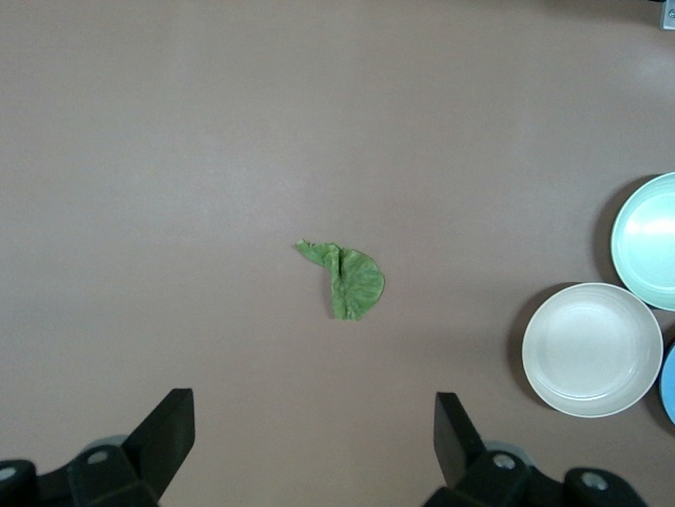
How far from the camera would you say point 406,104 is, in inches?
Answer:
It's about 23.8 in away.
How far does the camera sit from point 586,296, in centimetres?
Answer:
The camera is 59.4 cm from point 586,296.
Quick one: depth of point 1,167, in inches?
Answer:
Around 25.2 in.
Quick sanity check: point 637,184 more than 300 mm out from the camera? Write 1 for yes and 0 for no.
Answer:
1
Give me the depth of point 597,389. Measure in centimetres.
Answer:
Close to 60.3 cm.
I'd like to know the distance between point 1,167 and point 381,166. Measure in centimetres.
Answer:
Estimated: 59.6 cm.
